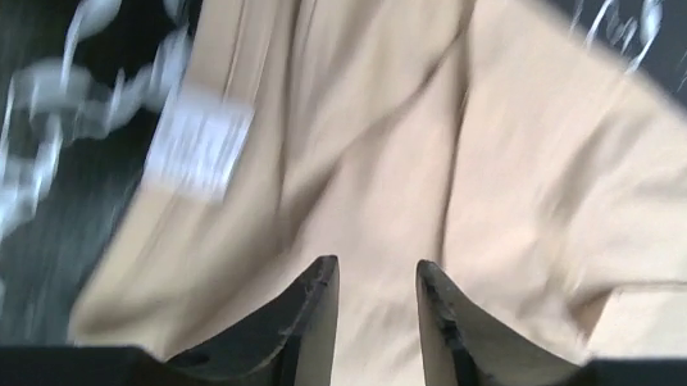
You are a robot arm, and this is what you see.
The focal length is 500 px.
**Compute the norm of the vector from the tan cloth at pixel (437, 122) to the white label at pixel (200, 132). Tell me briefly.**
Just about 10.8 cm.

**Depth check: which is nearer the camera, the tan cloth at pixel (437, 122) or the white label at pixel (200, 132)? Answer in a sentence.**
The closer one is the white label.

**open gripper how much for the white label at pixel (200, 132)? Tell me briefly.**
2.9 cm wide.

